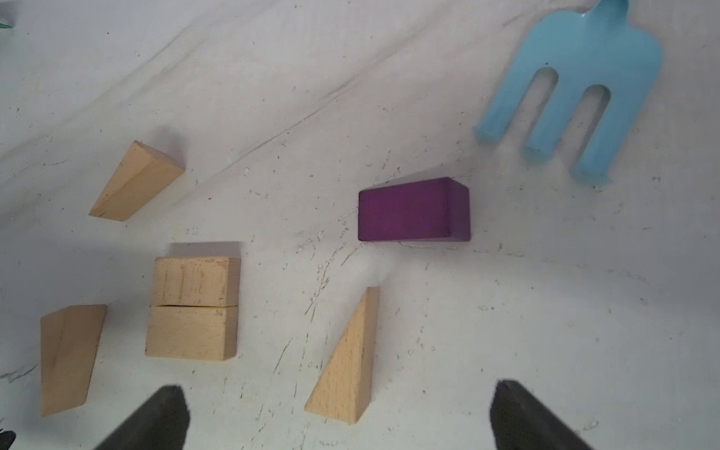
which is nearer, pixel (453, 376) or pixel (79, 340) Answer: Pixel (453, 376)
Estimate the distance that separates pixel (387, 135) and pixel (288, 51). Answer: 101mm
Give me the range from the camera to pixel (461, 136). Answer: 212mm
Quick one: depth of pixel (210, 293)? Answer: 221mm
I'm wondering how far pixel (461, 136) is from pixel (417, 272). Answer: 80mm
Is pixel (417, 272) less than 120mm out from the lens? Reply YES or NO. Answer: NO
